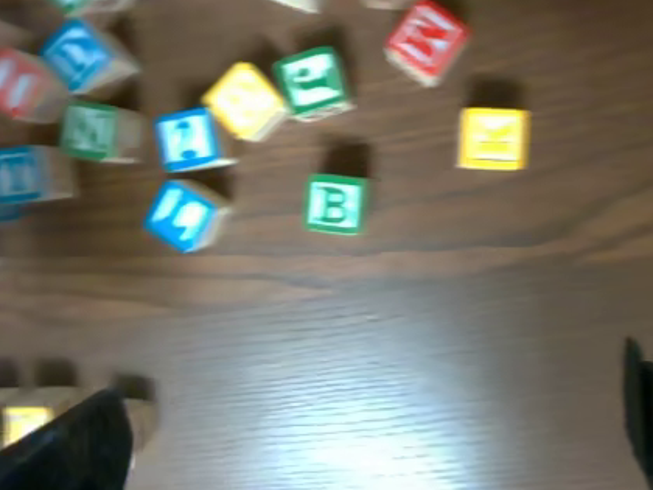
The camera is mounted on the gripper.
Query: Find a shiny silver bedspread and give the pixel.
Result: Not in view
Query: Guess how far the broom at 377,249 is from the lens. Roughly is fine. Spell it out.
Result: Broom not found
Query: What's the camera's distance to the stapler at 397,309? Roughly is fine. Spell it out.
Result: No stapler in view
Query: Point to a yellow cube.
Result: 493,136
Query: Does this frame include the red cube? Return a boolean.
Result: True
